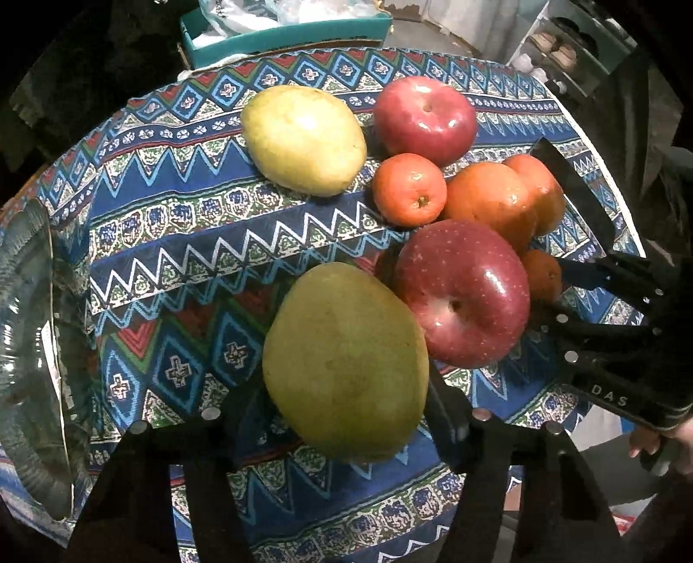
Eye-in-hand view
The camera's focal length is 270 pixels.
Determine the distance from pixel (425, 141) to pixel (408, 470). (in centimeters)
19.1 cm.
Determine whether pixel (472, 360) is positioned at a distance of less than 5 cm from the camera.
Nope.
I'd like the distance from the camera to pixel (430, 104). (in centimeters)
13.1 cm.
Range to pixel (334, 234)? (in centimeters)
15.7 cm.
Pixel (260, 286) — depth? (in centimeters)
13.8 cm.
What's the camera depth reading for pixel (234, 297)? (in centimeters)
13.1 cm.
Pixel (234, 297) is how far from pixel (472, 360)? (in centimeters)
12.2 cm.
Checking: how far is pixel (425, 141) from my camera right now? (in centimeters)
13.8 cm.
